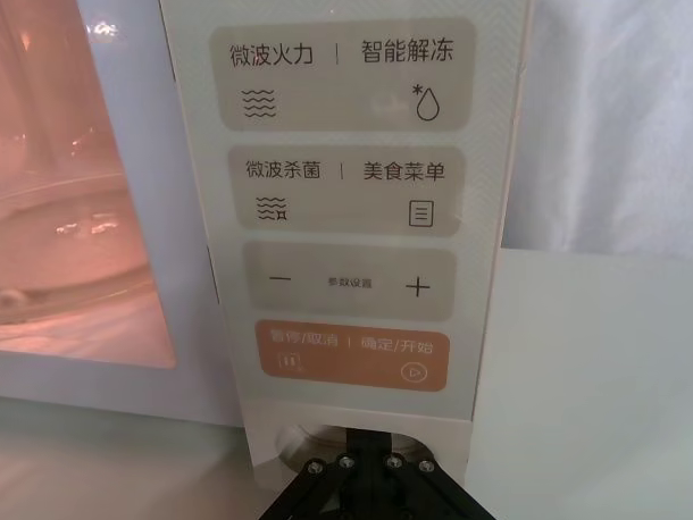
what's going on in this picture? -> a black gripper is in front of a microwave's control panel with chinese labels, and the orange-lit door window is on the left.
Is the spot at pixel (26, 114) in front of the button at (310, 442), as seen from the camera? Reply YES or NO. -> NO.
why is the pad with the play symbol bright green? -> it's not green, it's orange
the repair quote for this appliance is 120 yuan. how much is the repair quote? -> 120 yuan
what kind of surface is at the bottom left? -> a plain, pale surface
